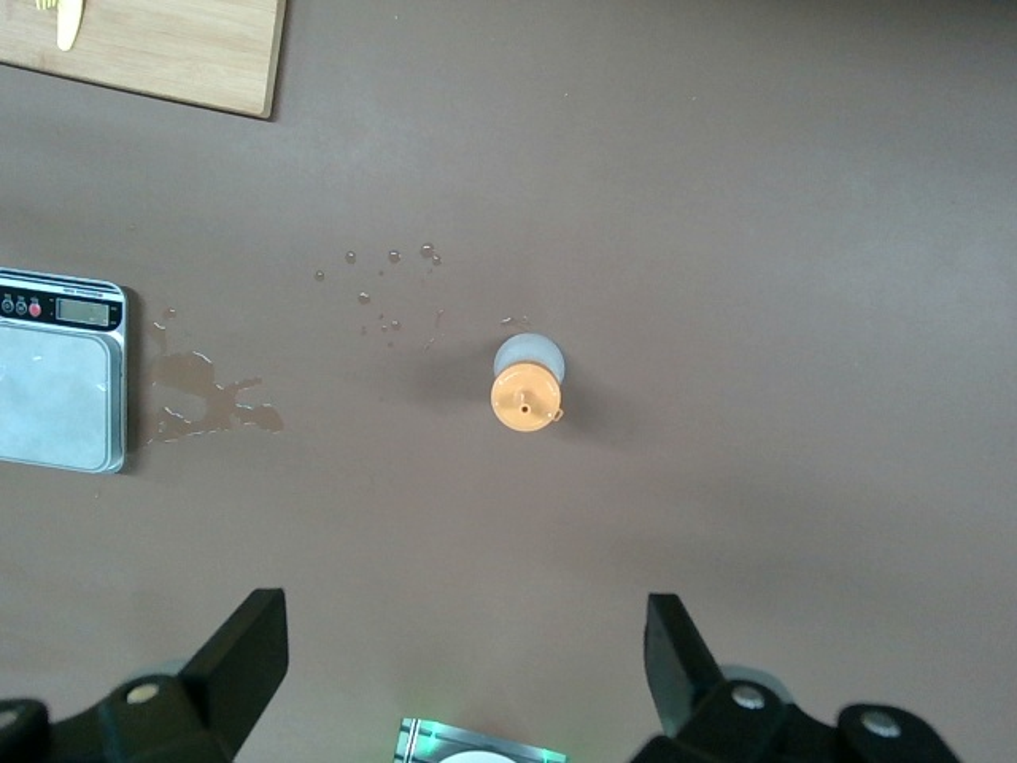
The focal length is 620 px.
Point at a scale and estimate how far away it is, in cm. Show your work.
Location: (61, 321)
Edges: (63, 277), (63, 468)
Span in the image = 468 - 277 = 191 px
True span ≈ 19.7 cm
Distance = focal length · true span / span in the image = 620 · 19.7 / 191 = 63.9 cm
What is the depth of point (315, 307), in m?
0.627
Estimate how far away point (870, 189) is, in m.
0.575
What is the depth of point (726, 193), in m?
0.583
